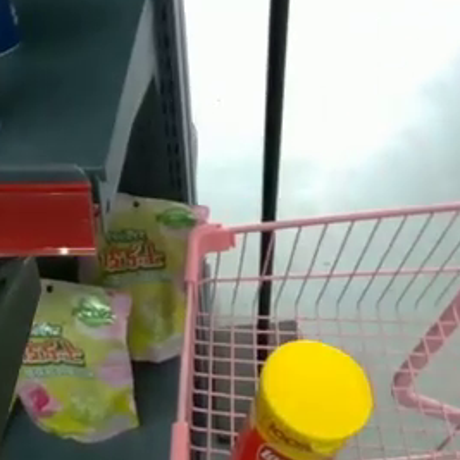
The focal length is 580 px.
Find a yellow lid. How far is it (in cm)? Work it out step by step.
Location: (317, 391)
Edges: (264, 365), (368, 417)
Span in the image = √((368 - 264)² + (417 - 365)²) = 116 px
True span ≈ 6.7 cm
Distance from the camera = focal length × true span / span in the image = 580 × 6.7 / 116 = 33.5 cm
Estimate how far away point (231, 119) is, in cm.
201.4
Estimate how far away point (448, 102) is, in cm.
203.8
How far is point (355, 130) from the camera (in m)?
1.952
